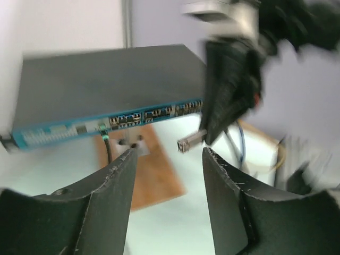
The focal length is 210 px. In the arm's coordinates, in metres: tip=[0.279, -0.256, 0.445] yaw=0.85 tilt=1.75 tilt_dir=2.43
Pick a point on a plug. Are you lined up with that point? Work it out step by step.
Plug: at (190, 141)
Spot straight below the gripper: (163, 230)
Gap right in the picture ≈ 0.028 m
Gap up in the picture ≈ 0.078 m
Picture right, in the arm's axes = (cos(yaw), sin(yaw)) = (cos(0.85), sin(0.85)) = (0.660, 0.751)
Picture up, in the arm's axes = (-sin(yaw), cos(yaw)) = (-0.751, 0.660)
Move = gap right · picture right + gap up · picture up = 0.028 · (0.660, 0.751) + 0.078 · (-0.751, 0.660) = (-0.040, 0.073) m
Target = tip + move = (0.279, -0.256) + (-0.040, 0.073) = (0.239, -0.183) m
Distance to move = √((-0.040)² + 0.073²) = 0.083 m
Lined up (within 0.02 m)? 0.083 ≥ 0.02, so no
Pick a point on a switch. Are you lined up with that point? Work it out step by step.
Switch: at (106, 79)
Spot straight below the gripper: (163, 230)
Gap right in the picture ≈ -0.134 m
Gap up in the picture ≈ 0.319 m
Picture right, in the arm's axes = (cos(yaw), sin(yaw)) = (cos(0.85), sin(0.85)) = (0.660, 0.751)
Picture up, in the arm's axes = (-sin(yaw), cos(yaw)) = (-0.751, 0.660)
Move = gap right · picture right + gap up · picture up = -0.134 · (0.660, 0.751) + 0.319 · (-0.751, 0.660) = (-0.328, 0.110) m
Target = tip + move = (0.279, -0.256) + (-0.328, 0.110) = (-0.049, -0.146) m
Distance to move = √((-0.328)² + 0.110²) = 0.346 m
Lined up (within 0.02 m)? 0.346 ≥ 0.02, so no
